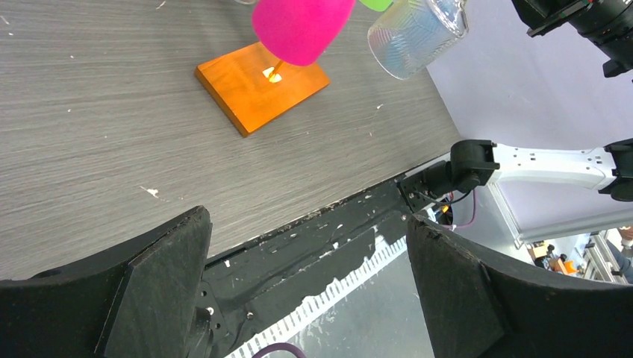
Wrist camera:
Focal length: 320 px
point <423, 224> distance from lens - 12.6 centimetres
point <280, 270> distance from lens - 44.3 centimetres
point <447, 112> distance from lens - 88.4 centimetres
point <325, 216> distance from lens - 51.9 centimetres
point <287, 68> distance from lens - 55.6 centimetres
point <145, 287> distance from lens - 9.2 centimetres
